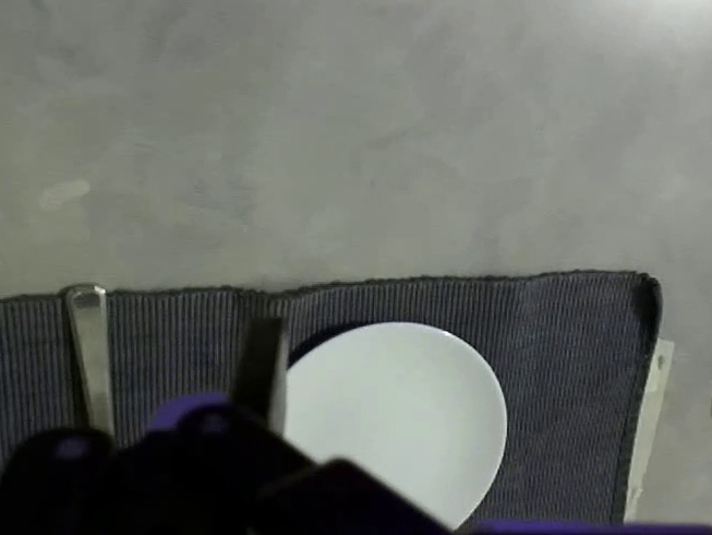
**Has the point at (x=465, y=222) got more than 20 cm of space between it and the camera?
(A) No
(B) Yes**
(B) Yes

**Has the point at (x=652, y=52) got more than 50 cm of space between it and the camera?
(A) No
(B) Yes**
(A) No

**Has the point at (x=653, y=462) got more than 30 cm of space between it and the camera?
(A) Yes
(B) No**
(A) Yes

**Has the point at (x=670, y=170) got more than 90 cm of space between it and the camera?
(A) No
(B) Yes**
(A) No

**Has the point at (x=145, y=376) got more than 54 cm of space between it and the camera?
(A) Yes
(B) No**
(B) No

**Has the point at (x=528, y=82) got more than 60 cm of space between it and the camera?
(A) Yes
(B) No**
(B) No

